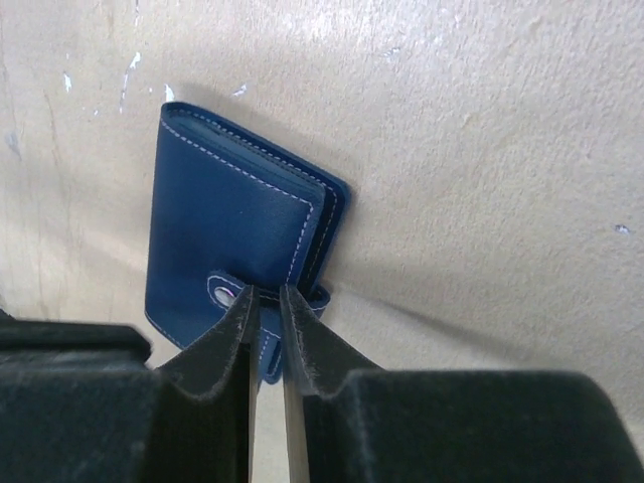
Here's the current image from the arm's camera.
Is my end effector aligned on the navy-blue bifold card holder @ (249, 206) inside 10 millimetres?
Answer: no
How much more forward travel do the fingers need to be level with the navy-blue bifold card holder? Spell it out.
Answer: twenty-two millimetres
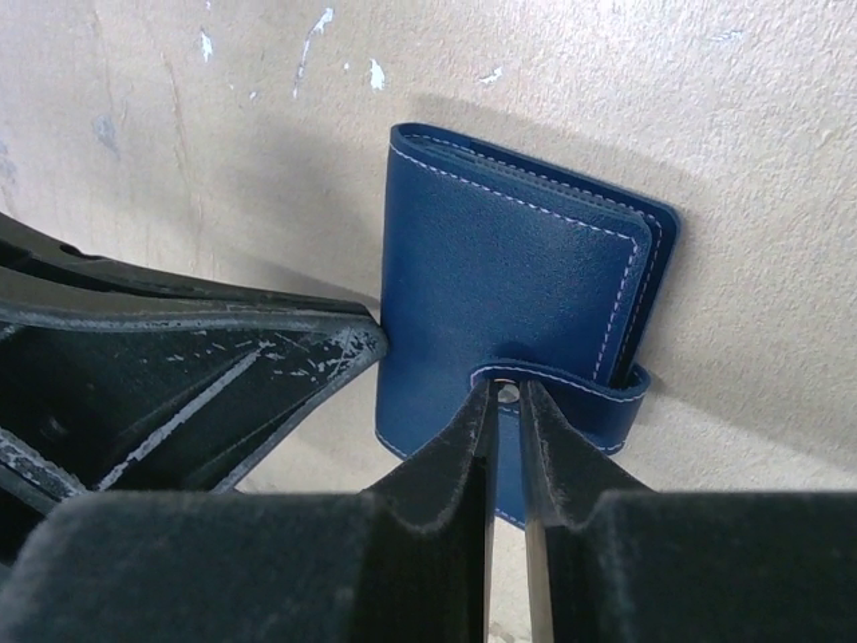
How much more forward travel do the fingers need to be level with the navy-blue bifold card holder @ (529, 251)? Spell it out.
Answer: twenty millimetres
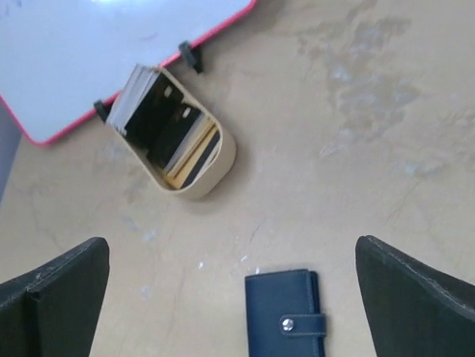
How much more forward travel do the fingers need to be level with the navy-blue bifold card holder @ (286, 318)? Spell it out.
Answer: eighty-three millimetres
